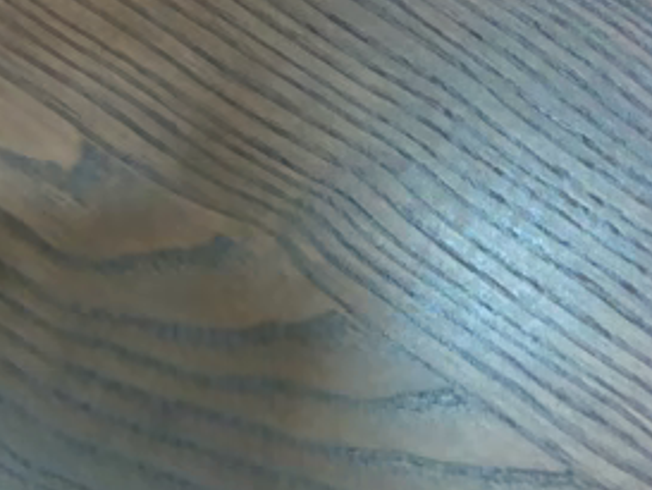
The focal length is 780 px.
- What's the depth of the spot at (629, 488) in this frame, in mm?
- It's 189 millimeters away.
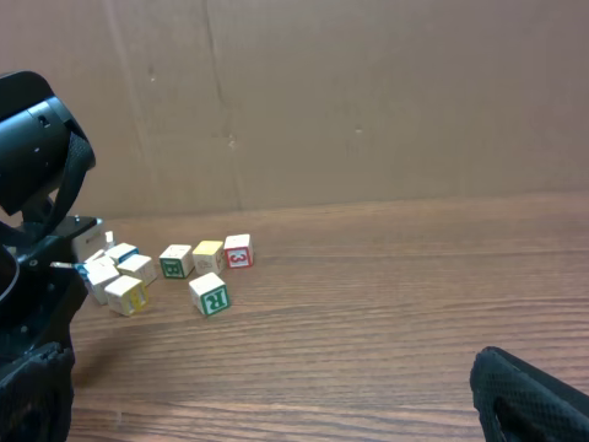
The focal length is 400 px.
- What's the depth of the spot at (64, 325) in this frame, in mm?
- It's 262 millimeters away.
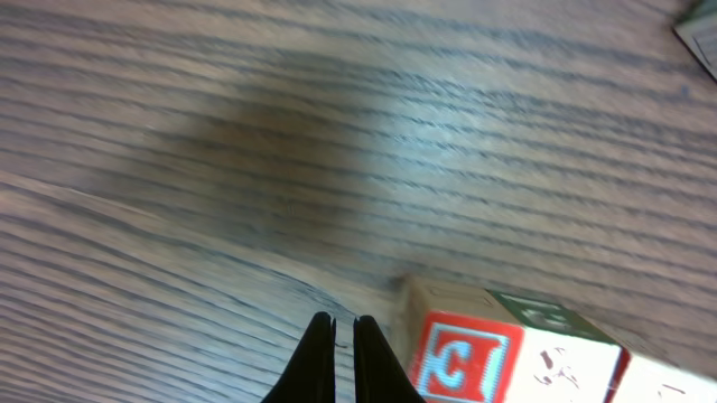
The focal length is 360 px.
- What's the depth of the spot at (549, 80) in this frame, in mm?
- It's 123 millimeters away.
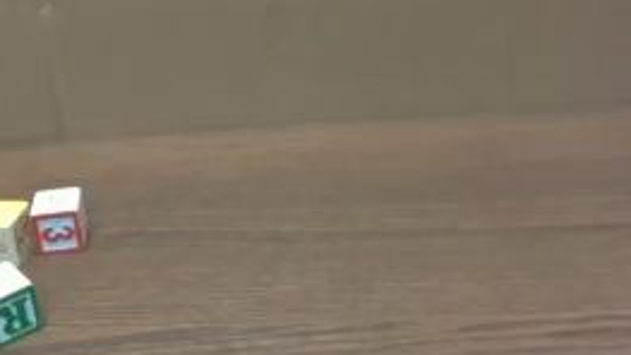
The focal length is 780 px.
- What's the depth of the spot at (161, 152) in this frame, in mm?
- It's 596 millimeters away.
